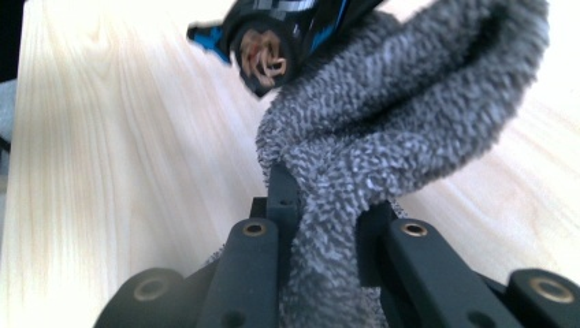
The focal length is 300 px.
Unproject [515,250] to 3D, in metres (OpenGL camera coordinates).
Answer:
(0.104, -0.040, -0.136)

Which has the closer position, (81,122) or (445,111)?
(445,111)

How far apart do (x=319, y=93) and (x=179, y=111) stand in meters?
0.162

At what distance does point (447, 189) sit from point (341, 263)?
0.381 feet

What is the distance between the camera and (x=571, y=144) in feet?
0.550

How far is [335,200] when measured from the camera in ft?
0.240

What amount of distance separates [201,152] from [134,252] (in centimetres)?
7.0

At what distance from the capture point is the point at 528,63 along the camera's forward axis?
6.5 cm

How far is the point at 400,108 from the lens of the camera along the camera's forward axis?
8.0 centimetres

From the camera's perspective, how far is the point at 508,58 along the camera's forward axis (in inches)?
2.58

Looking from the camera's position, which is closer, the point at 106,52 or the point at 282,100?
the point at 282,100

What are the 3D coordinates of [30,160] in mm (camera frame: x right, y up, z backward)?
(-178, 2, -203)

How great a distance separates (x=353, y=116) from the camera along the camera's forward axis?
3.37 inches

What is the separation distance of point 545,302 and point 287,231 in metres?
0.052

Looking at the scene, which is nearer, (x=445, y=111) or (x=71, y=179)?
(x=445, y=111)

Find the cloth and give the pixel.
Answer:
(382, 137)

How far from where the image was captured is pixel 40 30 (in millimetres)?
319

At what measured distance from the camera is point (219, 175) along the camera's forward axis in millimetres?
179
